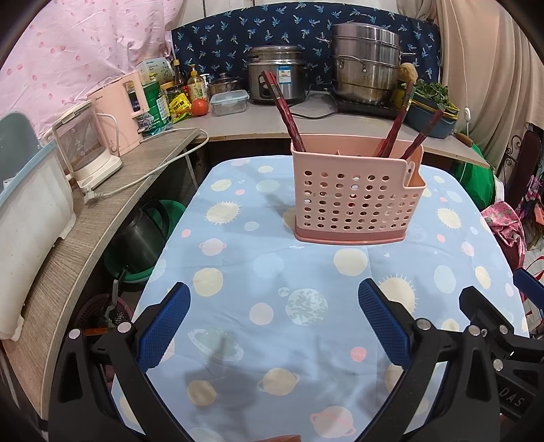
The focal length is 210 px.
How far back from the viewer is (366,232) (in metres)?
0.283

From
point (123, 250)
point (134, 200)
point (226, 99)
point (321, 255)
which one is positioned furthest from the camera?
point (226, 99)

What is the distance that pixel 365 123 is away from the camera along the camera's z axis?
585 millimetres

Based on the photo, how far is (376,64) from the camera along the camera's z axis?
49.2 cm

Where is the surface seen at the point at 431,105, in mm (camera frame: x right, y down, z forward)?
(518, -377, 456)

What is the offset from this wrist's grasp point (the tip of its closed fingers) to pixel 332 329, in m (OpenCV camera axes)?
(0.070, 0.093, 0.083)

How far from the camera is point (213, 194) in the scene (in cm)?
41.9

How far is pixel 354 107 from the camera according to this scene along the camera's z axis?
0.630 metres

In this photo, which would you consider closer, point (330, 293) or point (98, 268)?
point (330, 293)

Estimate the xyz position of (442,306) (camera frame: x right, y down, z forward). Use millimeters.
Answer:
(234, 118, 199)

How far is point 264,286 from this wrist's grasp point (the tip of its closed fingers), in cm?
14.3

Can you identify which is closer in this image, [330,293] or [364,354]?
[364,354]

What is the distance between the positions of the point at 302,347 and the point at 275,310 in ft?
0.193

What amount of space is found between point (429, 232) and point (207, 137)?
1.895 ft

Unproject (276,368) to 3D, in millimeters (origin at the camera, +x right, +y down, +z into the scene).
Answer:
(4, 161, 187)

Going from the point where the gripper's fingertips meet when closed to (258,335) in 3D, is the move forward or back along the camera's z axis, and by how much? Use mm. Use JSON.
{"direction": "forward", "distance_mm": 87}

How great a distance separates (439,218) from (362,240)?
192 millimetres

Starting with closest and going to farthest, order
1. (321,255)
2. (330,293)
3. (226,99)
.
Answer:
1. (330,293)
2. (321,255)
3. (226,99)

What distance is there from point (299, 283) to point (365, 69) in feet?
2.288

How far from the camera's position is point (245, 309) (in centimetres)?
24.3

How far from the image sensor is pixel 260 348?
205 mm

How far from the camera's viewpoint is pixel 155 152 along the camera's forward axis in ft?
1.529

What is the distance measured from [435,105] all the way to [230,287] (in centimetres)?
76.4

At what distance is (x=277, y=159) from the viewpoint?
0.502 metres

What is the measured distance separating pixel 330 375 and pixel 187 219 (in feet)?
1.122

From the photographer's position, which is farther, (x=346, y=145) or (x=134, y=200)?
(x=134, y=200)

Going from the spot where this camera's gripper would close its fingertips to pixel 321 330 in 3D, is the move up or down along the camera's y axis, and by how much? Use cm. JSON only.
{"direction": "down", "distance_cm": 9.3}
